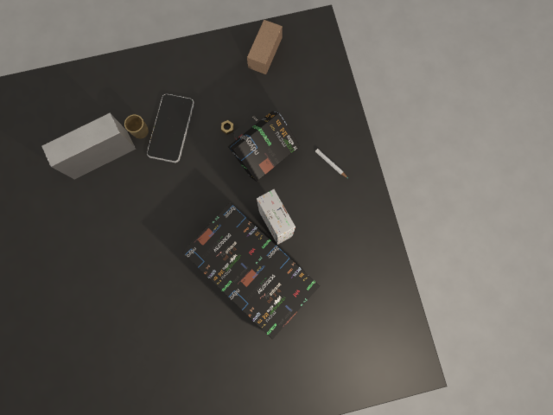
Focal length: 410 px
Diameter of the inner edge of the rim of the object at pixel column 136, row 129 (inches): 1.4
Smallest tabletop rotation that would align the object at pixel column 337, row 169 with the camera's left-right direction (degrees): 44
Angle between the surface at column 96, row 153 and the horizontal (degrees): 90
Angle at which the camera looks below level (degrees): 79
